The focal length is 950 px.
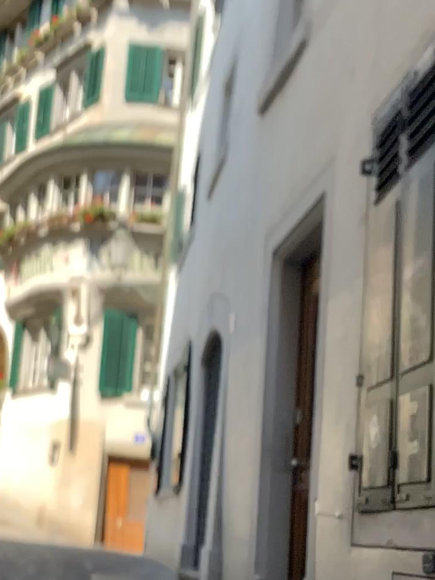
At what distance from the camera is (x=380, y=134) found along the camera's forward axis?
483 cm

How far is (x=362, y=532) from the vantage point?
14.5ft

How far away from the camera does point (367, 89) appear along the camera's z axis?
515 cm

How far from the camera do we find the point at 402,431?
4062 millimetres
